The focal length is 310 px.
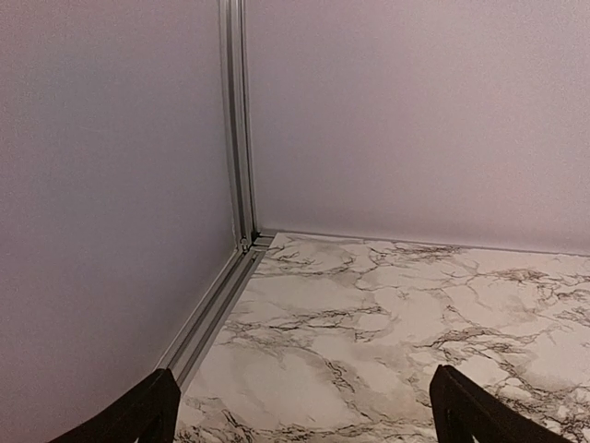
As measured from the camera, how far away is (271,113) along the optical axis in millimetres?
442

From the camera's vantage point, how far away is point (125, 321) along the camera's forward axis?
0.25 metres

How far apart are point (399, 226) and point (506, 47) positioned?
32.9 centimetres

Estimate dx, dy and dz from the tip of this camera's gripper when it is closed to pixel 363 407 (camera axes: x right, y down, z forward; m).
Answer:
(0.051, 0.096, 0.134)

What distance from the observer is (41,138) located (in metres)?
0.15

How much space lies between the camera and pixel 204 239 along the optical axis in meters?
0.40

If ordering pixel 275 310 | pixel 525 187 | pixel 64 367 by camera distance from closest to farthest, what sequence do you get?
pixel 64 367, pixel 275 310, pixel 525 187

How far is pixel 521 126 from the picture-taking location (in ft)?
1.22

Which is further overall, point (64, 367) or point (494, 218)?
point (494, 218)

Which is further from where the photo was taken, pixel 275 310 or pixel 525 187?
pixel 525 187

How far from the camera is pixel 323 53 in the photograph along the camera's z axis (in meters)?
0.39

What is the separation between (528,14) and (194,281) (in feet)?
1.98

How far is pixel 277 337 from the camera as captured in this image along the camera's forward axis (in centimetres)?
30.4

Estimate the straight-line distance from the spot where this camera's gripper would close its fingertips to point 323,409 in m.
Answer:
0.17

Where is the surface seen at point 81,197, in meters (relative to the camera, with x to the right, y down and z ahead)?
(-0.166, -0.023, 0.196)

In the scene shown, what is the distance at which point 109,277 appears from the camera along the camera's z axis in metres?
0.23

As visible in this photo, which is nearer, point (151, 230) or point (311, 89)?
point (151, 230)

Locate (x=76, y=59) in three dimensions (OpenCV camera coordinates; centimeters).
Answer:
(-16.3, -12.3, 16.4)

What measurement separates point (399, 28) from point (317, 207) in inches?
11.87

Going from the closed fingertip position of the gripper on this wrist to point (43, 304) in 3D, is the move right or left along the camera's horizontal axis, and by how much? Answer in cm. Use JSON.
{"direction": "left", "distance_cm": 18.0}

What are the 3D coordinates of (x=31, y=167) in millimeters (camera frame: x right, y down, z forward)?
(-174, -39, 147)

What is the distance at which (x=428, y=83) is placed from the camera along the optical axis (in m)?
0.38

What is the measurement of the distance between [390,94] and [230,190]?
10.97 inches

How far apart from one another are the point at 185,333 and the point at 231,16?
1.395ft

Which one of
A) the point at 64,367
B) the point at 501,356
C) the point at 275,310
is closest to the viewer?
the point at 64,367

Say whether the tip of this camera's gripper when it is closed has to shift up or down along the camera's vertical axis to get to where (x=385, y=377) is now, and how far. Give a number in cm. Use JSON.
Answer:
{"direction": "down", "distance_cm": 8.2}

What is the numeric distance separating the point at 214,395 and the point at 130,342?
0.10m
